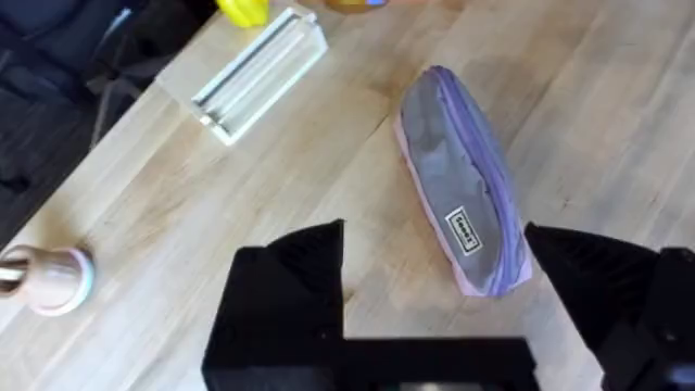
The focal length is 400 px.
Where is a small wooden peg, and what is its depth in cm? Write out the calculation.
Pixel: (49, 276)
Edge pixels: (46, 315), (47, 249)
Apparent size = √((47 − 46)² + (315 − 249)²) = 66 px
True size ≈ 7.3 cm
Depth = focal length × true size ÷ apparent size = 400 × 7.3 ÷ 66 = 44.2 cm
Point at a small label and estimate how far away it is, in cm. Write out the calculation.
Pixel: (465, 230)
Edge pixels: (453, 211), (474, 251)
Apparent size = √((474 − 453)² + (251 − 211)²) = 45 px
True size ≈ 4.1 cm
Depth = focal length × true size ÷ apparent size = 400 × 4.1 ÷ 45 = 36.4 cm
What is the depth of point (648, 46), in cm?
41.6
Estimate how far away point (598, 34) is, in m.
0.431
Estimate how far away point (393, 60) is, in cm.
47.0
